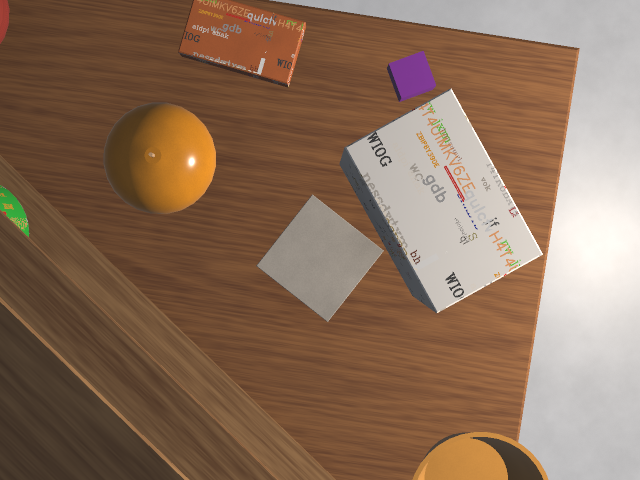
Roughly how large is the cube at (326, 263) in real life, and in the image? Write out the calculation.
Physical span ≈ 5.8 cm
Endpoints: (284, 230), (355, 286)
Span in pixels = sqrt((355 - 284)^2 + (286 - 230)^2) = 90 px
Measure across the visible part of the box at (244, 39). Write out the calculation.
Physical span ≈ 7.7 cm
Endpoints: (186, 22), (297, 55)
Span in pixels = sqrt((297 - 186)^2 + (55 - 22)^2) = 116 px
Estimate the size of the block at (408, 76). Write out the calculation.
Physical span ≈ 2.6 cm
Endpoints: (392, 83), (429, 69)
Span in pixels = sqrt((429 - 392)^2 + (83 - 69)^2) = 40 px
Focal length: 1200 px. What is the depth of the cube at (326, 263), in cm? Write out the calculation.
Distance = focal length * physical span / span in pixels = 1200 * 5.8 / 90 = 77.3 cm
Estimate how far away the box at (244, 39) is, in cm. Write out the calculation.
Distance = focal length * physical span / span in pixels = 1200 * 7.7 / 116 = 79.7 cm
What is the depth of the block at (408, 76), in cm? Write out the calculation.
Distance = focal length * physical span / span in pixels = 1200 * 2.6 / 40 = 78.0 cm
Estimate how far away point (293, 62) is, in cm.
79.1
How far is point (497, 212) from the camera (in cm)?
64.3
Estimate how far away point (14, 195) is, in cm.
80.8
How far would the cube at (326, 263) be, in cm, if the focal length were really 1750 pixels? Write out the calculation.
Distance = focal length * physical span / span in pixels = 1750 * 5.8 / 90 = 112.8 cm
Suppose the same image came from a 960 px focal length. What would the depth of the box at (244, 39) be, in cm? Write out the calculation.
Distance = focal length * physical span / span in pixels = 960 * 7.7 / 116 = 63.7 cm
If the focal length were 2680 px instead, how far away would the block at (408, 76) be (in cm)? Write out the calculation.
Distance = focal length * physical span / span in pixels = 2680 * 2.6 / 40 = 174.2 cm
